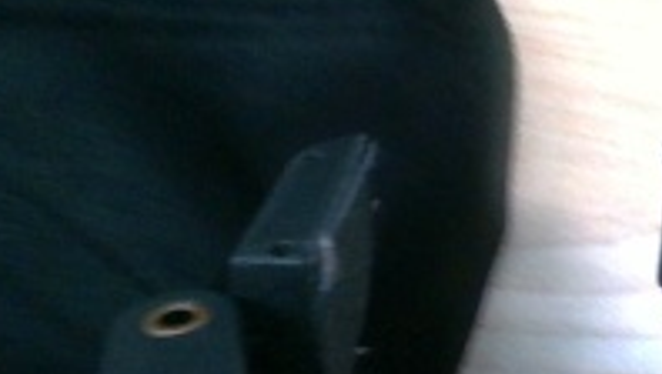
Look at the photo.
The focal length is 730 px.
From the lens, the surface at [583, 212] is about 7.0 inches away.
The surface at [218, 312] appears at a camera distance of 2.8 inches.
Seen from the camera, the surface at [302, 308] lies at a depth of 3.0 inches.
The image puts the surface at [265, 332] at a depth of 3.0 inches.
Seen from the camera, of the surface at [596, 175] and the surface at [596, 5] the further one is the surface at [596, 5].
